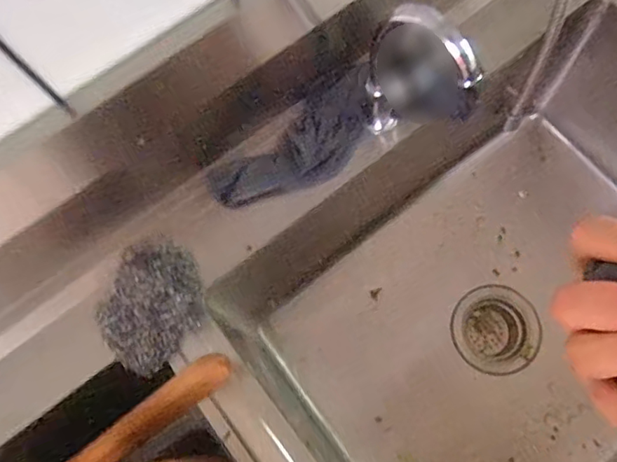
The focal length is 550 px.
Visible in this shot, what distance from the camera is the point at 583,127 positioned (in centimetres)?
68.5

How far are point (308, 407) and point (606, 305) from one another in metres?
0.487

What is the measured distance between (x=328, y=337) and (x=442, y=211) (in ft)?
0.738

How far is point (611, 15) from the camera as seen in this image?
54.5 cm

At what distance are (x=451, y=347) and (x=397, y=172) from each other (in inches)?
9.36

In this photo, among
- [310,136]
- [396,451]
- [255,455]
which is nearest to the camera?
[255,455]

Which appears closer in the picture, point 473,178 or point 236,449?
point 236,449

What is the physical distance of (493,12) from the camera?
0.600 metres

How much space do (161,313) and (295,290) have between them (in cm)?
27.2

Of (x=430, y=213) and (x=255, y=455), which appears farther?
(x=430, y=213)

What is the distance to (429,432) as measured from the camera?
0.676 metres

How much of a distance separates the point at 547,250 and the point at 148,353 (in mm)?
519

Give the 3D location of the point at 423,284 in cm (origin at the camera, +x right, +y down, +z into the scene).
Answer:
(15.2, 7.1, 72.1)

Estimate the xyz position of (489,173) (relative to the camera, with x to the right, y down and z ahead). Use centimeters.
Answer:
(24.4, -7.7, 73.4)

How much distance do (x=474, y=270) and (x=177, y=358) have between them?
1.358 ft

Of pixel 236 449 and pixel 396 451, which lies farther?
pixel 396 451

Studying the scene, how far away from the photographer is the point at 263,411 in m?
0.458

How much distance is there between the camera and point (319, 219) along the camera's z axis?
71.9cm

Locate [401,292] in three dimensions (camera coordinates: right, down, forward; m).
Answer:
(0.122, 0.081, 0.722)

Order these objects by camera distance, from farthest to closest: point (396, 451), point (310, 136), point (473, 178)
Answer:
point (473, 178) > point (396, 451) > point (310, 136)

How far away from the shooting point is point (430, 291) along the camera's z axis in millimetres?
720

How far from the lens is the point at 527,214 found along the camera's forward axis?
727mm

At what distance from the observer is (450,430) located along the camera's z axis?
0.677 m
